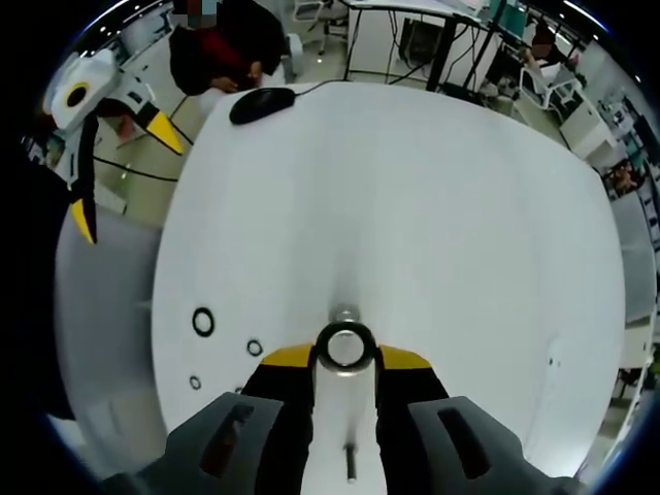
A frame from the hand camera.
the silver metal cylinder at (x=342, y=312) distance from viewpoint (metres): 0.210
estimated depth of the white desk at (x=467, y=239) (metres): 0.227
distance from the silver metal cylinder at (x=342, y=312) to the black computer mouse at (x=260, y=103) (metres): 0.316
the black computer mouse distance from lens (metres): 0.262
